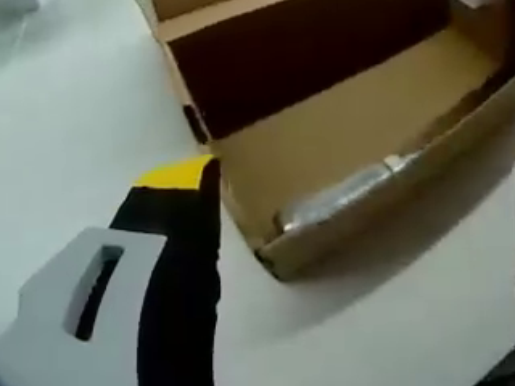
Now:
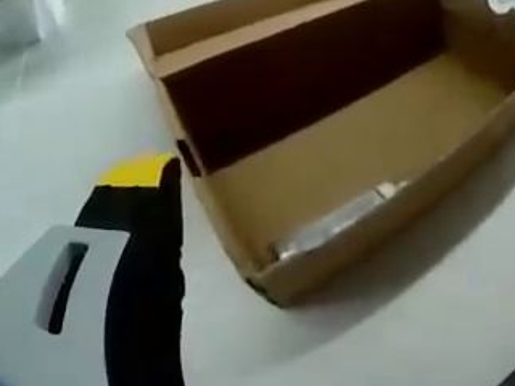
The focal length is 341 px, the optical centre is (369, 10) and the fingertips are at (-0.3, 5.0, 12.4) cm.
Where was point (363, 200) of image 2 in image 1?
[369, 172]
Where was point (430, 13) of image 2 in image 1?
out of view
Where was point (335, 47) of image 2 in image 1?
[343, 16]
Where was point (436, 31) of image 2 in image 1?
[443, 5]
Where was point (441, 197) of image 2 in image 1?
[447, 170]
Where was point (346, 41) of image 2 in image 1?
[355, 10]
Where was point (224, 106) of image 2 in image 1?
[230, 73]
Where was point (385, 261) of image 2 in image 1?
[389, 234]
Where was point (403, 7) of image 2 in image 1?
out of view
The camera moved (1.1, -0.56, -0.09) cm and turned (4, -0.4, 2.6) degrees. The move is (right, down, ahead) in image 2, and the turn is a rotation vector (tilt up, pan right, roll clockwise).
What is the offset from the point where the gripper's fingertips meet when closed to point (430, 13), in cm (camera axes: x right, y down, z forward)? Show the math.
In image 1: out of view, so can't triangulate
Estimated depth ≈ 36.4 cm
Right of the camera = (x − centre x) × depth / focal length = (430 − 369) × 36.4 / 341 = 6.5 cm
Down from the camera = (y − centre y) × depth / focal length = (13 − 10) × 36.4 / 341 = 0.3 cm
From the fingertips = (right, down, depth) − fingertips = (6.5, 0.3, 36.4) − (-0.3, 5.0, 12.4) = (6.8, -4.7, 24.0) cm
Between the fingers? no
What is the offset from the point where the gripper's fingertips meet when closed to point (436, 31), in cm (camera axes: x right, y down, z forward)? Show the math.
In image 1: (443, 5)
Lens distortion: small
With the camera's turn undone = (443, 5) rotated by (-4, 0.4, -2.6) degrees = (446, 25)
Parallax in x = 446 − 436 = 10 px
Pixels from centre = 446 − 369 = 77 px
Depth = (focal length × move right − pixels from centre × move ahead) / parallax = (341 × 1.1 − 77 × (-0.09)) / 10 = (375.1 − (-6.93)) / 10 = 382.03 / 10 = 38.2 cm
Right of the camera = (x − centre x) × depth / focal length = (436 − 369) × 38.2 / 341 = 7.5 cm
Down from the camera = (y − centre y) × depth / focal length = (31 − 10) × 38.2 / 341 = 2.4 cm
From the fingertips = (right, down, depth) − fingertips = (7.5, 2.4, 38.2) − (-0.3, 5.0, 12.4) = (7.8, -2.6, 25.8) cm
Between the fingers? no
